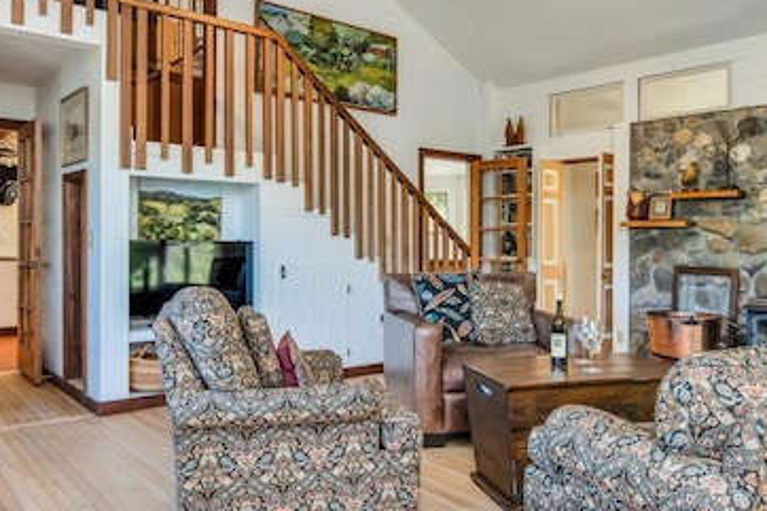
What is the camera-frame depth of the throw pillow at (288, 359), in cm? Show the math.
Opposite edges: (286, 331), (288, 387)
Real size across the view ≈ 23.6 cm
Size in the image = √((288 - 286)² + (387 - 331)²) = 56 px
Focal length ≈ 720 px
Distance from the camera = focal length · real size / size in the image = 720 · 23.6 / 56 = 303.4 cm
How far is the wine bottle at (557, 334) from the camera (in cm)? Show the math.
Opposite edges: (559, 299), (559, 369)
Real size across the view ≈ 35.4 cm
Size in the image = 369 - 299 = 70 px
Distance from the camera = focal length · real size / size in the image = 720 · 35.4 / 70 = 364.1 cm
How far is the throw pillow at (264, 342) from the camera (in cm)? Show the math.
Opposite edges: (247, 306), (277, 387)
Real size across the view ≈ 36.5 cm
Size in the image = √((277 - 247)² + (387 - 306)²) = 86 px
Distance from the camera = focal length · real size / size in the image = 720 · 36.5 / 86 = 305.6 cm
